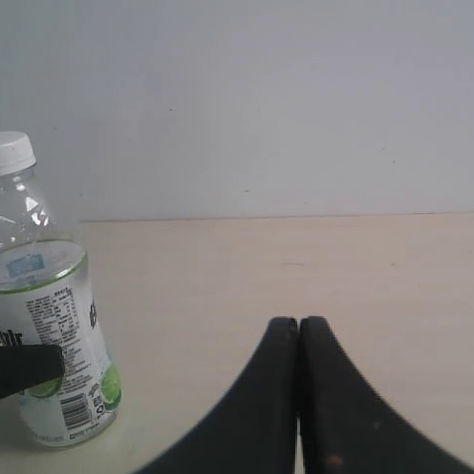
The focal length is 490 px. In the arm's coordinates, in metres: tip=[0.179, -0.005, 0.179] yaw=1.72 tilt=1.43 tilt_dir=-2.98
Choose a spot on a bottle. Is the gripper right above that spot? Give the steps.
Bottle: pixel (48, 337)
Where the gripper would land: below the image
Gap right in the image ≈ -0.172 m
Gap up in the image ≈ 0.160 m
Image right, in the arm's axes = (cos(yaw), sin(yaw)) = (cos(1.72), sin(1.72)) = (-0.149, 0.989)
Image up, in the arm's axes = (-sin(yaw), cos(yaw)) = (-0.989, -0.149)
Move = gap right × image right + gap up × image up = -0.172 × (-0.149, 0.989) + 0.160 × (-0.989, -0.149) = (-0.133, -0.194) m
Goal = tip + move = (0.179, -0.005) + (-0.133, -0.194) = (0.046, -0.199) m
Distance to move = √((-0.133)² + (-0.194)²) = 0.235 m
Lined up (within 0.02 m)? 0.235 ≥ 0.02, so no
